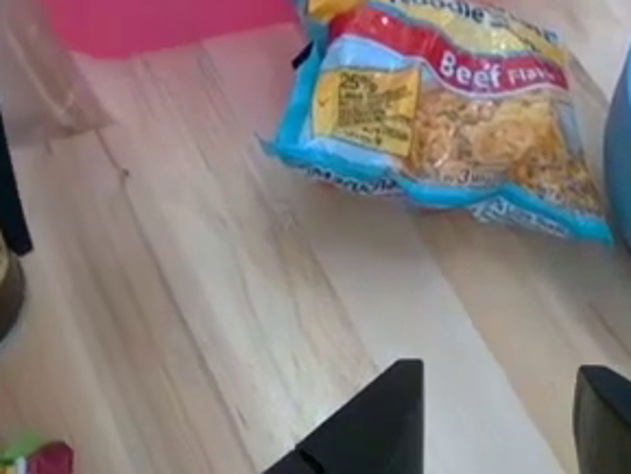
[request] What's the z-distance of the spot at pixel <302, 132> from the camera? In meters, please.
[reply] 0.256 meters
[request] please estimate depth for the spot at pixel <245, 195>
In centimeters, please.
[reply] 29.3 centimeters
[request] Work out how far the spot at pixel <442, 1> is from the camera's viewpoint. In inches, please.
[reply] 10.9 inches
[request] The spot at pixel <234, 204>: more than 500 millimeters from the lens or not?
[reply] no
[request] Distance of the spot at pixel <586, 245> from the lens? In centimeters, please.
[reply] 29.8 centimeters
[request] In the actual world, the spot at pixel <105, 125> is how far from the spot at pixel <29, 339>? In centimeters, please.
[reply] 9.2 centimeters
